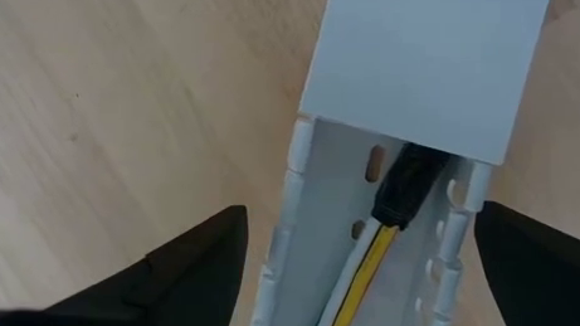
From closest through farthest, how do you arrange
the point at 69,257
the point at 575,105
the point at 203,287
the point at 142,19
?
the point at 203,287 < the point at 575,105 < the point at 142,19 < the point at 69,257

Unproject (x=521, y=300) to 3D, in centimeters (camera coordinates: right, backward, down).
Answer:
(4.9, -8.2, 2.9)

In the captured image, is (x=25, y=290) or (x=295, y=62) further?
(x=25, y=290)

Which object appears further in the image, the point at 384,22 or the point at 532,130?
the point at 532,130

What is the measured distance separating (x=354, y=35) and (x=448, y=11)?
0.022m

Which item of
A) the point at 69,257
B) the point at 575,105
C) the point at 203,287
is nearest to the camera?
the point at 203,287

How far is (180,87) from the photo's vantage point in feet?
0.499

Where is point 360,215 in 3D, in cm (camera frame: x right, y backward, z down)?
(2.4, -13.7, 1.8)

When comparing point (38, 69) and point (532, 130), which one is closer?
point (532, 130)

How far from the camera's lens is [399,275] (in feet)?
0.457

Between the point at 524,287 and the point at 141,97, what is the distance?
0.449ft

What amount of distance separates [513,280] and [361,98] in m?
0.051

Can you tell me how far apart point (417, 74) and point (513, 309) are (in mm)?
56

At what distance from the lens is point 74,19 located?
0.508 feet

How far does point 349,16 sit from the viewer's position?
3.59 inches

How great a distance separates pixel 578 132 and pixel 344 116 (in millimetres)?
95

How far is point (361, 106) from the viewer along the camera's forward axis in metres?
0.092

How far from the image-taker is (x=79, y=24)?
15.5 cm

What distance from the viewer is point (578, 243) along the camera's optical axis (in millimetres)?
75

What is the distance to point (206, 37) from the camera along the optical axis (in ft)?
0.484

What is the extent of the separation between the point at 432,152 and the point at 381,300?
57 millimetres

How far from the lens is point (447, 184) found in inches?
4.84

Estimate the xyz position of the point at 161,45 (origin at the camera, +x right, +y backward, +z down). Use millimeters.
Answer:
(-46, -151, -43)
